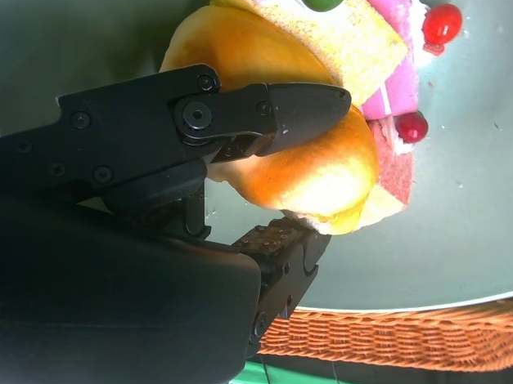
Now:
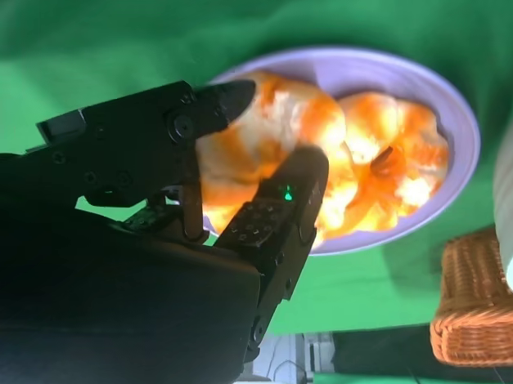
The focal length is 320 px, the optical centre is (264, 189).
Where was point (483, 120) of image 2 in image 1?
hidden
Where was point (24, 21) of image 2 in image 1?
out of view
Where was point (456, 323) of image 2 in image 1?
hidden
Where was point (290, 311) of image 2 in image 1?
hidden
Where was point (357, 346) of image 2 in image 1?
hidden
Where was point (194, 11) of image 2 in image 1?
out of view
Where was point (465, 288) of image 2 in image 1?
hidden
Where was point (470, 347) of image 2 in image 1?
hidden
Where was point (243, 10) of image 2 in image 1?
out of view
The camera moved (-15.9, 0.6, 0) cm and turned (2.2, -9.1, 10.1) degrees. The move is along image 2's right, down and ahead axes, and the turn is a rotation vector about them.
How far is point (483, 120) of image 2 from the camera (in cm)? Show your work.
In image 1: hidden, so can't triangulate
Estimated depth: about 18.8 cm
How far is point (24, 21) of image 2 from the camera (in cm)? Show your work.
In image 1: out of view, so can't triangulate
Estimated depth: about 15.5 cm
